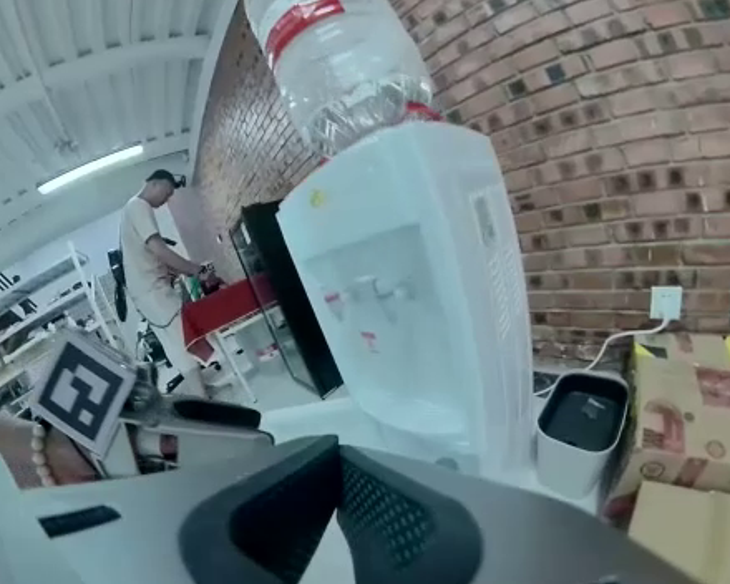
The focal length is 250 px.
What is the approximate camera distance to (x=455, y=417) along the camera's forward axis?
1.037 feet

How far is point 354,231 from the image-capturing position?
0.300 m

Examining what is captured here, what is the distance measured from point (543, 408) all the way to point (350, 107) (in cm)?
72.3

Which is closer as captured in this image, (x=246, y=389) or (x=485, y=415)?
(x=485, y=415)

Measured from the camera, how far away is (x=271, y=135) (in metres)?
1.291

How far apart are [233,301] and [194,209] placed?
3012 millimetres

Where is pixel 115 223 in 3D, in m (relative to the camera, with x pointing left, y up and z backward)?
(3.788, 1.167, -2.699)

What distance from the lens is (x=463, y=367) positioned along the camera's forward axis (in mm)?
276

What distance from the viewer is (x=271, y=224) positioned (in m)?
1.092

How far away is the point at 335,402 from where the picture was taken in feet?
1.793

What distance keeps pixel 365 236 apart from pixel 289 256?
931 mm

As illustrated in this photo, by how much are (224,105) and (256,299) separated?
1.564 m

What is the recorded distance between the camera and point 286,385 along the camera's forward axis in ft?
4.821

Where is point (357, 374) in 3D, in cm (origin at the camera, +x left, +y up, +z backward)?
(1.3, -15.7, -45.8)

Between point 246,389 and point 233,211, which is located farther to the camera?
point 233,211

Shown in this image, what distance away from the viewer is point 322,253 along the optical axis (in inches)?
14.16

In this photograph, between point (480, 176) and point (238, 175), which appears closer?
point (480, 176)
